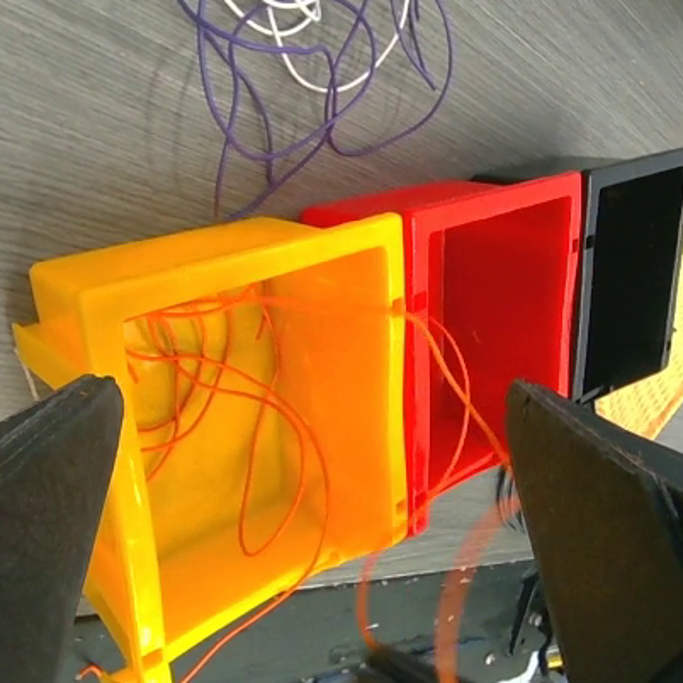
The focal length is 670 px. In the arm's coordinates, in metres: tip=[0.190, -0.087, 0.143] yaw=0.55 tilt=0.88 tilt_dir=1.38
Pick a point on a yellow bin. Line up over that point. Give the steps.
Yellow bin: at (104, 294)
Where the gripper would land: (84, 280)
Gap right in the image ≈ -0.024 m, after correcting for the viewing angle (in raw pixels, the point is right of the landing spot)
Gap up in the image ≈ 0.015 m, after correcting for the viewing angle (in raw pixels, the point is below the landing spot)
Image right, in the arm's axes = (cos(yaw), sin(yaw)) = (cos(0.55), sin(0.55)) = (0.853, 0.523)
Image up, in the arm's axes = (-sin(yaw), cos(yaw)) = (-0.523, 0.853)
Move = gap right × image right + gap up × image up = -0.024 × (0.853, 0.523) + 0.015 × (-0.523, 0.853) = (-0.028, 0.000) m
New position = tip + move = (0.190, -0.087) + (-0.028, 0.000) = (0.162, -0.087) m
Distance to move = √((-0.028)² + 0.000²) = 0.028 m
Lined up before moving (within 0.02 m)? 0.028 ≥ 0.02, so no
